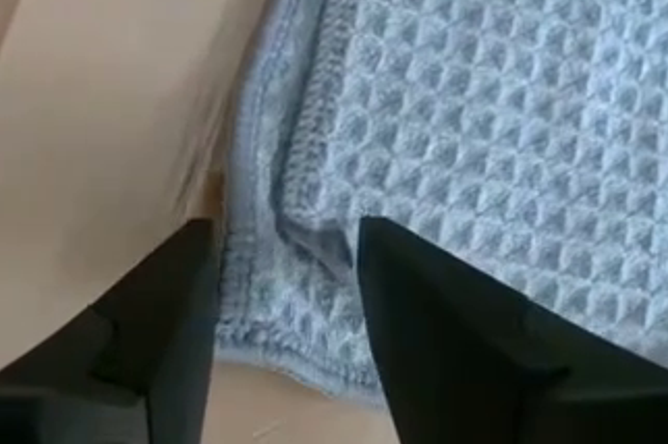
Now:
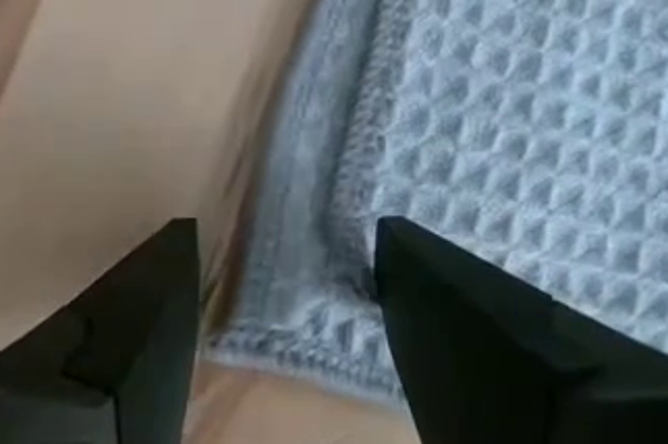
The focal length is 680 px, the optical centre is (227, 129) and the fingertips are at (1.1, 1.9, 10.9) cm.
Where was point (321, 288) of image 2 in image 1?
[287, 281]
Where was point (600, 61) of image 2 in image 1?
[526, 76]
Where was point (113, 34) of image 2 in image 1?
[79, 50]
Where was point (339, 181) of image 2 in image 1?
[287, 183]
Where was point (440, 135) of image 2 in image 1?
[377, 143]
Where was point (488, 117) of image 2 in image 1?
[421, 127]
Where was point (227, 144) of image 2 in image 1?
[182, 147]
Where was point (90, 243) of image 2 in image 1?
[63, 243]
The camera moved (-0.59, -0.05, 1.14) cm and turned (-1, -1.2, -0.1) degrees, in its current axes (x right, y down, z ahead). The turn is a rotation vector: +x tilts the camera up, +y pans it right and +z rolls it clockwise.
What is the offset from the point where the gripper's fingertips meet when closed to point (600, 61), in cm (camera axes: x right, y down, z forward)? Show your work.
In image 1: (526, 76)
Lens distortion: small
Corrected for the turn = (526, 76) rotated by (1, 1.2, 0.1) degrees = (544, 64)
Shift in x = 544 − 600 = -56 px
Pixels from centre = 544 − 227 = 317 px
Depth = (focal length × move right − pixels from centre × move ahead) / shift = (680 × (-0.59) − 317 × 1.14) / (-56) = (-401.2 − 361.38) / (-56) = -762.58 / (-56) = 13.6 cm
Right of the camera = (x − centre x) × depth / focal length = (600 − 227) × 13.6 / 680 = 7.5 cm
Down from the camera = (y − centre y) × depth / focal length = (61 − 129) × 13.6 / 680 = -1.4 cm
Offset = (right, down, depth) − fingertips = (7.5, -1.4, 13.6) − (1.1, 1.9, 10.9) = (6.4, -3.3, 2.7) cm
Between the fingers? no
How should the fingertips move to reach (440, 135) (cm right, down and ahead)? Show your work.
In image 1: (377, 143)
Lens distortion: small
Corrected for the turn = (377, 143) rotated by (1, 1.2, 0.1) degrees = (392, 131)
Shift in x = 392 − 440 = -48 px
Pixels from centre = 392 − 227 = 165 px
Depth = (focal length × move right − pixels from centre × move ahead) / shift = (680 × (-0.59) − 165 × 1.14) / (-48) = (-401.2 − 188.1) / (-48) = -589.3 / (-48) = 12.3 cm
Right of the camera = (x − centre x) × depth / focal length = (440 − 227) × 12.3 / 680 = 3.9 cm
Down from the camera = (y − centre y) × depth / focal length = (135 − 129) × 12.3 / 680 = 0.1 cm
Offset = (right, down, depth) − fingertips = (3.9, 0.1, 12.3) − (1.1, 1.9, 10.9) = (2.8, -1.8, 1.4) cm
Between the fingers? no
